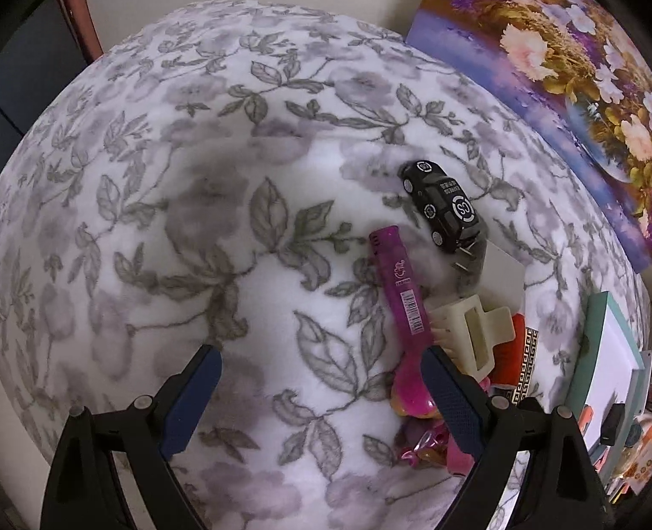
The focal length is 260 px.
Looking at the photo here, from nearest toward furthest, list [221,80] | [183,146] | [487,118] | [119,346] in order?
[119,346], [183,146], [221,80], [487,118]

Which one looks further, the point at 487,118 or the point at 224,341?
the point at 487,118

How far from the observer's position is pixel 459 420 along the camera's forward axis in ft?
0.23

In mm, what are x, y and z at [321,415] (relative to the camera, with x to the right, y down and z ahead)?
(-2, 89, 136)

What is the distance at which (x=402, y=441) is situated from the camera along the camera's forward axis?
13.6cm

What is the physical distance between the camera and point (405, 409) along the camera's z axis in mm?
119

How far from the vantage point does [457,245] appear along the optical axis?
0.520 ft

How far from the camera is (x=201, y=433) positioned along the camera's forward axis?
0.12 meters

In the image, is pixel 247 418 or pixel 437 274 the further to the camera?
pixel 437 274

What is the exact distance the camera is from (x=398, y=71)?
23.0 cm

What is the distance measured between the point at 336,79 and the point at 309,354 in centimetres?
24.7

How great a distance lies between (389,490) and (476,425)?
122 millimetres

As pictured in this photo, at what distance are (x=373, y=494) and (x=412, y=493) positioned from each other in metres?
0.03

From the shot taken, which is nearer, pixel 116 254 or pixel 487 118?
pixel 116 254

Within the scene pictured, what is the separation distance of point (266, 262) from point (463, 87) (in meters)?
0.32

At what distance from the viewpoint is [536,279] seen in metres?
0.18

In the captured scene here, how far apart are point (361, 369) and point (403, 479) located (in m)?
0.09

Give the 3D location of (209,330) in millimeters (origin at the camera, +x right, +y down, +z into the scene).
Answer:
(-69, 39, 142)

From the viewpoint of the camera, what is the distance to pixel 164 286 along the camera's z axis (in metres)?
0.14

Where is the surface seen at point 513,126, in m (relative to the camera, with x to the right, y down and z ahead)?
(0.238, -0.178, 0.234)

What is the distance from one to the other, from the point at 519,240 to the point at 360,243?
14.8 centimetres

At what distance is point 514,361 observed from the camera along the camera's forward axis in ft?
0.44

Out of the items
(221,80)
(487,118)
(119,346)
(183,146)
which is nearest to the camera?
(119,346)
